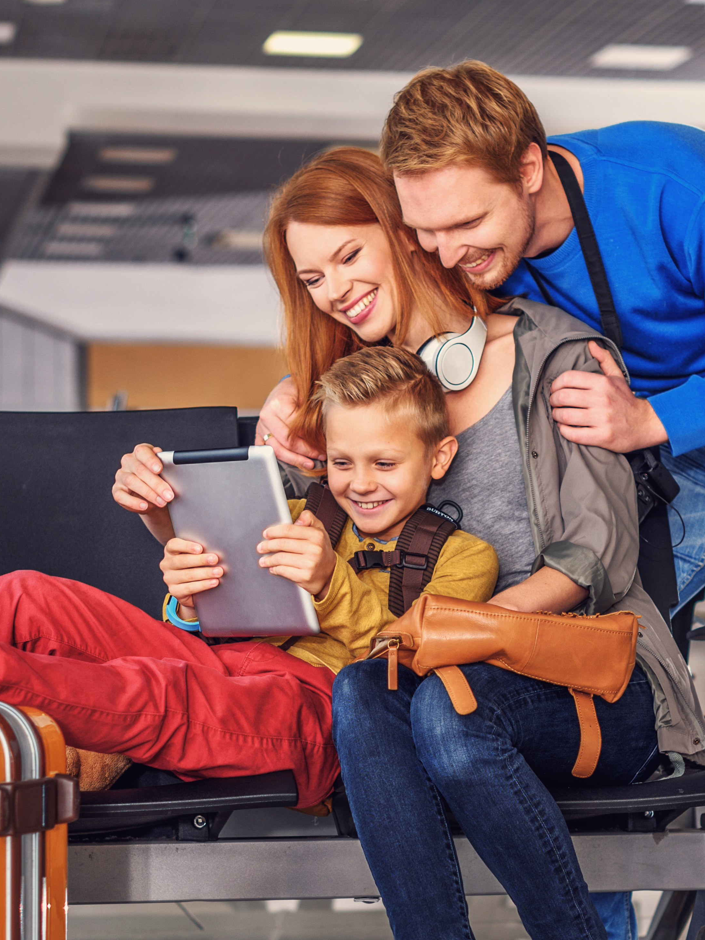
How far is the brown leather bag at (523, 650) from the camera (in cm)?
186.2
